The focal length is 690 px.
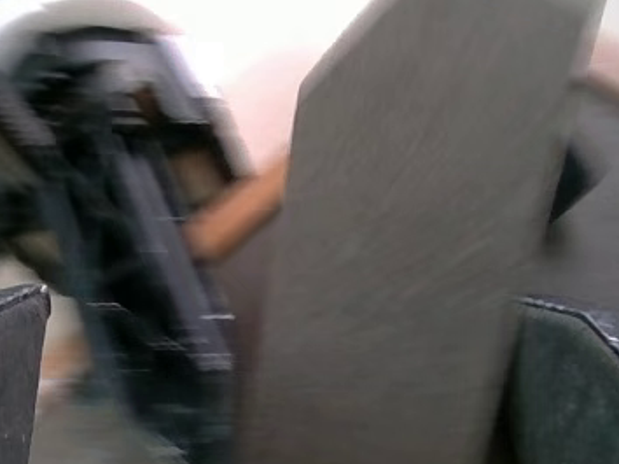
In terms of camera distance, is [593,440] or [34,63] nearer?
[593,440]

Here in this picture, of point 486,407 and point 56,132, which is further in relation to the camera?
point 56,132

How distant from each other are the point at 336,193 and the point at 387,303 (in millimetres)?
16

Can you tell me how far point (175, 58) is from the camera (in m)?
0.16

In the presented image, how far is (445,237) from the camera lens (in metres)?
0.09

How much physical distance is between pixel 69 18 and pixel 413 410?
0.11m

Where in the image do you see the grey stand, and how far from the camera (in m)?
(415, 223), 0.094 m

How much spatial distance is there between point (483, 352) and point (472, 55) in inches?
1.56

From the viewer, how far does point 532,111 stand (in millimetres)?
97

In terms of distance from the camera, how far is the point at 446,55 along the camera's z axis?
0.323ft

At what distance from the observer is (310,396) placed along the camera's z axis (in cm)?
10.1

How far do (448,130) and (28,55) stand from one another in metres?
0.09

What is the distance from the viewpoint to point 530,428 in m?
0.09

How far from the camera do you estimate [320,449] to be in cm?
10.0

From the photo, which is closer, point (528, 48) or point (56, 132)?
point (528, 48)

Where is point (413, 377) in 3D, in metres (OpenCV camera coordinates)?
(0.014, 0.020, 0.096)

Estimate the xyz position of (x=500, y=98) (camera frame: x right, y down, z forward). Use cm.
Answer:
(2.5, -1.7, 9.7)

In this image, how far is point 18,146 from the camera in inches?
5.11
